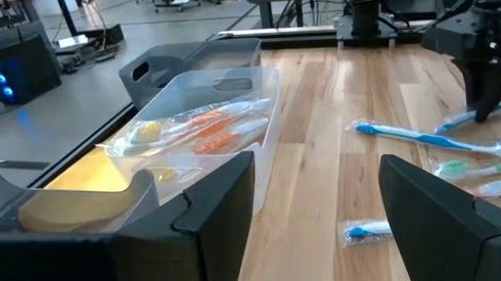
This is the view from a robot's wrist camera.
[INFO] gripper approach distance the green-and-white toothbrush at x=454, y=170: 7.5 inches
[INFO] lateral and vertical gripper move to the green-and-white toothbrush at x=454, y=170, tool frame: right by 5.9 inches / down by 4.1 inches
